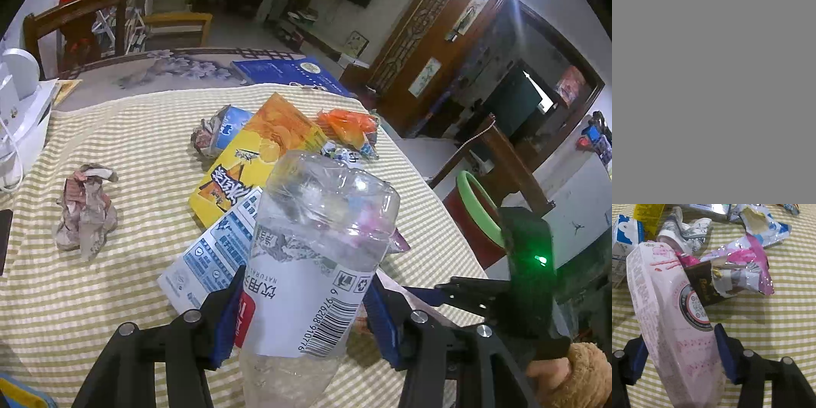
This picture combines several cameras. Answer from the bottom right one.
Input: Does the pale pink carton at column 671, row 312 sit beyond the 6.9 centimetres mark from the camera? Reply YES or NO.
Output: YES
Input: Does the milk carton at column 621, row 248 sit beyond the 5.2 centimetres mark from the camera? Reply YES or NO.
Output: YES
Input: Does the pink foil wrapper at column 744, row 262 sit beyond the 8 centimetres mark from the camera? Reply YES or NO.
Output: YES
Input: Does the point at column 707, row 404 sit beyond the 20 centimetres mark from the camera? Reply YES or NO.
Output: NO
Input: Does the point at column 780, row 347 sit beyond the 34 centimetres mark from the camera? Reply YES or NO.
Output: NO
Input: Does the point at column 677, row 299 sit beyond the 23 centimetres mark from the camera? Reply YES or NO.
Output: NO
